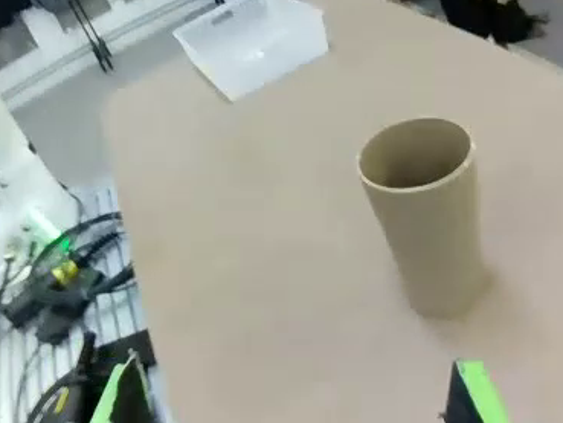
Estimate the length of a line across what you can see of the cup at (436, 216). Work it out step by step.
Real size ≈ 7.3 cm
Edge pixels: (380, 223), (479, 212)
Size in the image = √((479 − 380)² + (223 − 212)²) = 100 px
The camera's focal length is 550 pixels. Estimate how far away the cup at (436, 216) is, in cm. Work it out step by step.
Distance = focal length × real size ÷ size in the image = 550 × 7.3 ÷ 100 = 40.1 cm
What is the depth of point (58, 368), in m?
0.764
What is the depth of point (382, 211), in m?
0.386
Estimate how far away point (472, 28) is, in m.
2.194
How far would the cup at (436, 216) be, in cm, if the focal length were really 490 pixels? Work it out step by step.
Distance = focal length × real size ÷ size in the image = 490 × 7.3 ÷ 100 = 35.8 cm
